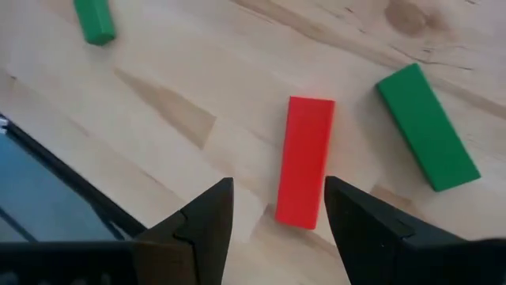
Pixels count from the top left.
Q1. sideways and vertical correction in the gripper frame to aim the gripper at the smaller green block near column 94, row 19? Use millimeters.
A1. 157mm left, then 79mm up.

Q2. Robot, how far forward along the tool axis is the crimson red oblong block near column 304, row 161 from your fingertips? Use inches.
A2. 2.6in.

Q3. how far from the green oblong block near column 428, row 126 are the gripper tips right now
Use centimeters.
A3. 10.3cm.

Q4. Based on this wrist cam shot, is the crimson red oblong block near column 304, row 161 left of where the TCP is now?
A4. No.

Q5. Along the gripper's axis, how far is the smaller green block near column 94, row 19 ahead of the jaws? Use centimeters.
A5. 15.3cm.

